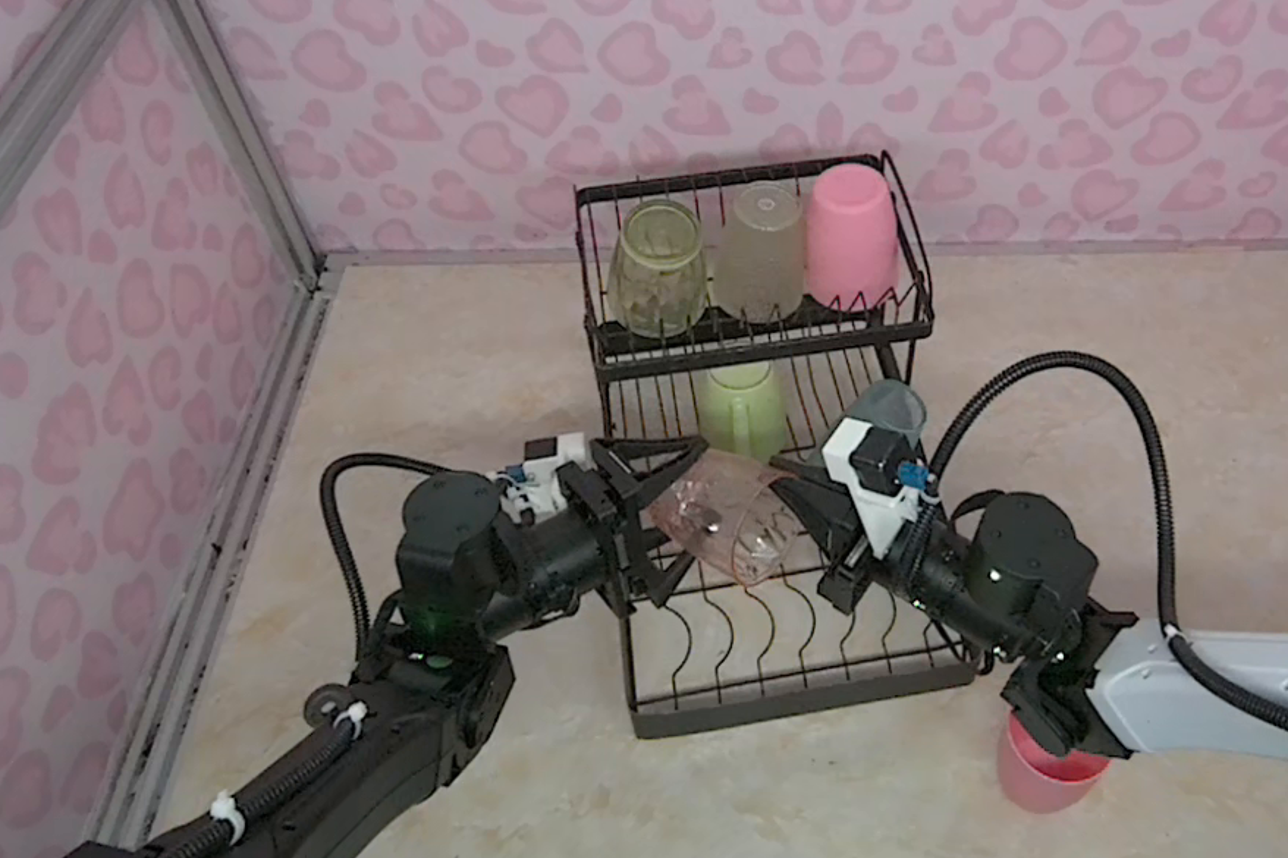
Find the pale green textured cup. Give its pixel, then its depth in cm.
(757, 251), 87.2 cm
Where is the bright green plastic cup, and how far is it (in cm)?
(660, 283), 84.7 cm
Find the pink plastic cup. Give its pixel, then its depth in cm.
(851, 242), 87.8 cm
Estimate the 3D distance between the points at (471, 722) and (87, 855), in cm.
22.1
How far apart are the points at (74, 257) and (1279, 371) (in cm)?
111.7
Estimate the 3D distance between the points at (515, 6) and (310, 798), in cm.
74.8
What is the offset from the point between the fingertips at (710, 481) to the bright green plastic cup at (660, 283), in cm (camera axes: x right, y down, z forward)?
-4.2, -14.6, 5.4
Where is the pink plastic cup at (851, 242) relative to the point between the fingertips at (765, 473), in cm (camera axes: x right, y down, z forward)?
6.8, -17.2, 10.4
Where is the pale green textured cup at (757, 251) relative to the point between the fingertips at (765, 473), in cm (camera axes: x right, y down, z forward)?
-0.7, -16.5, 9.8
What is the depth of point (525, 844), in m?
0.837
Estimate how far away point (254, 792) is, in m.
0.510
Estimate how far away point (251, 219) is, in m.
1.168
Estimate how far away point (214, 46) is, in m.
1.030
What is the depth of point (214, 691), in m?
0.925
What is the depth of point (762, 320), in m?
0.896
